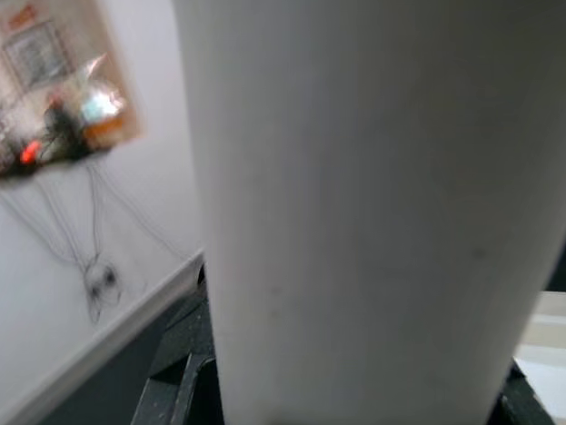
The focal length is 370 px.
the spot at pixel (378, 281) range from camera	0.048 meters
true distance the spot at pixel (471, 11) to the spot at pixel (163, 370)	0.070 meters
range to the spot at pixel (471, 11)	0.037 meters
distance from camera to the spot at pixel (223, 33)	0.041 meters
